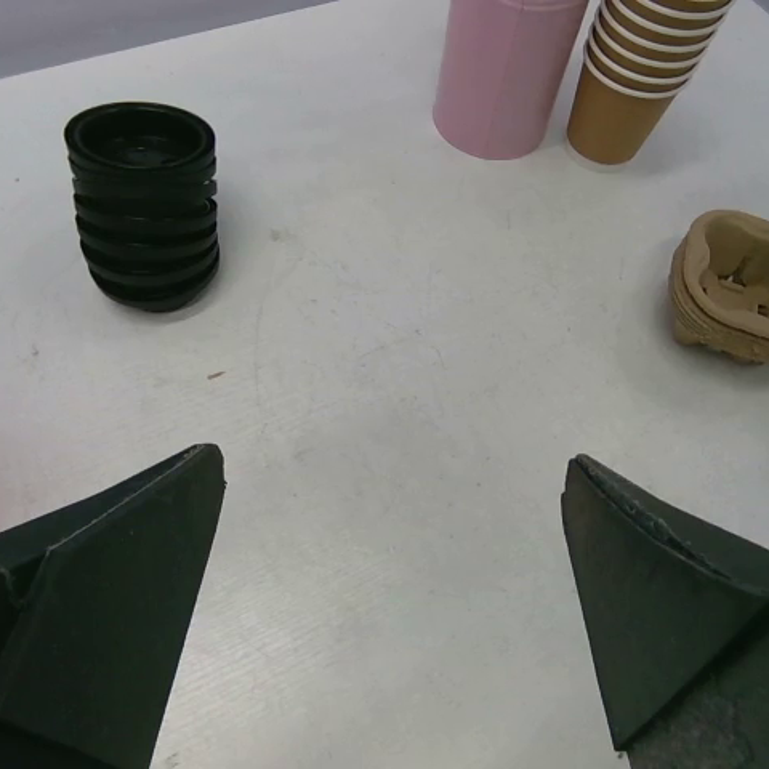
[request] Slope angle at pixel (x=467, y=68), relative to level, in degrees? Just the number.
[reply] 90
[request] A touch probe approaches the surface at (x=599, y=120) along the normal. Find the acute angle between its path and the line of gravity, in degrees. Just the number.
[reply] 88
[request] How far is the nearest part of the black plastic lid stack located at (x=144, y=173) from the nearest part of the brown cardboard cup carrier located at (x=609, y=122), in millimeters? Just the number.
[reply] 300
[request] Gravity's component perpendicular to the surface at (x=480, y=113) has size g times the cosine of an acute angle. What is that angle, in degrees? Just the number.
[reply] 90
